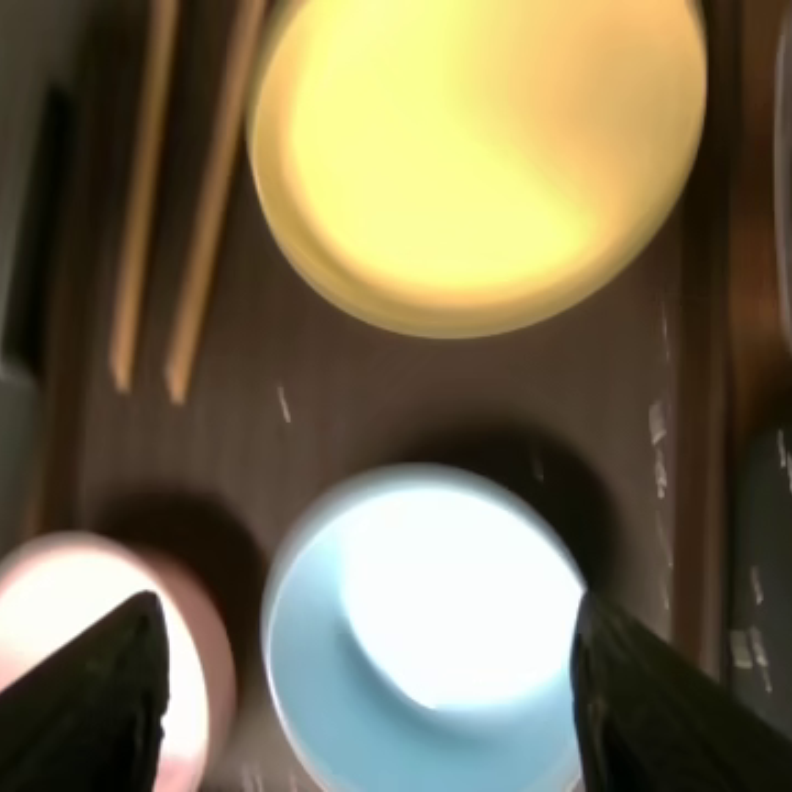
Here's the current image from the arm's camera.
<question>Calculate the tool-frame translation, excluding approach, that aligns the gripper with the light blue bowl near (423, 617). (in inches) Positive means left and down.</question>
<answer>[-1.0, 5.3]</answer>
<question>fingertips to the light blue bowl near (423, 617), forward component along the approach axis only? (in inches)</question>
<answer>6.2</answer>
